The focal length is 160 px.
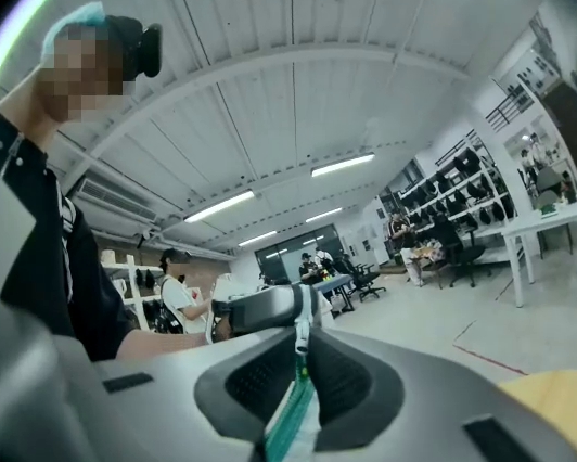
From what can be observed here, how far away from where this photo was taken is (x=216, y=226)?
13.539 ft

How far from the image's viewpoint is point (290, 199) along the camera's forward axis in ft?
13.871

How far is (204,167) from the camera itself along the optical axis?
7.412 feet

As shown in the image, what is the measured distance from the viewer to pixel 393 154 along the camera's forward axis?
312.5 cm

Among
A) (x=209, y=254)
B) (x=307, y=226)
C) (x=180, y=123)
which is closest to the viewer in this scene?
(x=180, y=123)

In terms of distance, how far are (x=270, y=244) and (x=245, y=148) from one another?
10.814 feet

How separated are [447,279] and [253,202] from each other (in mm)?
4294

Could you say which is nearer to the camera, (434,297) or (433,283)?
(434,297)

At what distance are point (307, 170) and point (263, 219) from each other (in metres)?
2.278

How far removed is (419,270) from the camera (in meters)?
2.655

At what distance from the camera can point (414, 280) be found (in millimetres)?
2706

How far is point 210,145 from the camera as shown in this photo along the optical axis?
1964mm

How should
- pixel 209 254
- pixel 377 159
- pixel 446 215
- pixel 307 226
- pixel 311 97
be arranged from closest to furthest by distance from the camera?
pixel 311 97 < pixel 446 215 < pixel 377 159 < pixel 209 254 < pixel 307 226

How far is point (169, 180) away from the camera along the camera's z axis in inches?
85.09

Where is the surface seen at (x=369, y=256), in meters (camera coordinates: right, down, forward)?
(2.512, 0.769, 4.695)

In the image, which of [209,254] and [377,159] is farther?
[209,254]

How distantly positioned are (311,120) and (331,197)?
3057mm

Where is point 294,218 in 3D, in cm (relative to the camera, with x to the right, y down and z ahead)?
(18.1, -38.4, 500.8)

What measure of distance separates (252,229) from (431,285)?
15.584 ft

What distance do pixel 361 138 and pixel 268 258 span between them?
400.2 cm

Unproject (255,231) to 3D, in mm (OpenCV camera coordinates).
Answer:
(-1015, 10, 5009)

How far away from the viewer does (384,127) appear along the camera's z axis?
8.239 feet

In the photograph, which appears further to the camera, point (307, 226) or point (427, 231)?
point (307, 226)
